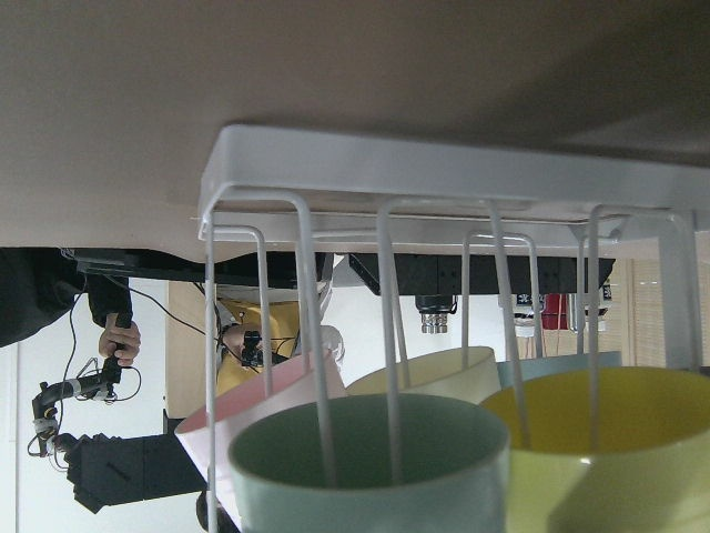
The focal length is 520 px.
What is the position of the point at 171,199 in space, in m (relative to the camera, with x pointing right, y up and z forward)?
(-0.078, 0.030, 0.220)

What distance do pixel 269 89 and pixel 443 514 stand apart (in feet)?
0.327

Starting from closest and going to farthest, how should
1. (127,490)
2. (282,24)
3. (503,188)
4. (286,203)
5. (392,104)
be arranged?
(282,24), (392,104), (503,188), (286,203), (127,490)

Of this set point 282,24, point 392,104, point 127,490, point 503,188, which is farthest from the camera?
point 127,490

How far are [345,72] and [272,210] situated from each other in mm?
160

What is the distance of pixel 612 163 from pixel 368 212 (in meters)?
0.132

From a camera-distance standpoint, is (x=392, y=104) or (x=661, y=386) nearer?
(x=392, y=104)

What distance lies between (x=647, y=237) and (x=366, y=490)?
0.774ft

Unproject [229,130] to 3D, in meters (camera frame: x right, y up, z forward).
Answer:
(-0.030, 0.033, 0.123)

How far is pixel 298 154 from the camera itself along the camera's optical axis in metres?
0.126

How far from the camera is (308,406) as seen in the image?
0.571 feet

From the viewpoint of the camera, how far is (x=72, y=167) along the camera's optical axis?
163 mm

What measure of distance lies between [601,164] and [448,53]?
91 millimetres

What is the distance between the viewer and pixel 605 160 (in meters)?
0.157

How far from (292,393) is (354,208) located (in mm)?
95

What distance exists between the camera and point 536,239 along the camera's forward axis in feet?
1.025

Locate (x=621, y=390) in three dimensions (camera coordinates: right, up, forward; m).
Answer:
(0.097, -0.044, 0.188)

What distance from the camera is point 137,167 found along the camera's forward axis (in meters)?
0.164

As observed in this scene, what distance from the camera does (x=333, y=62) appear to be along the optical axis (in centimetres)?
9.1

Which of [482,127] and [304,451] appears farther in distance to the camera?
[304,451]

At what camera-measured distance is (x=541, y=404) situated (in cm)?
19.2

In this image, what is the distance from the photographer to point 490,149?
0.474ft

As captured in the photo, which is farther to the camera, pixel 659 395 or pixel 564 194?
pixel 659 395
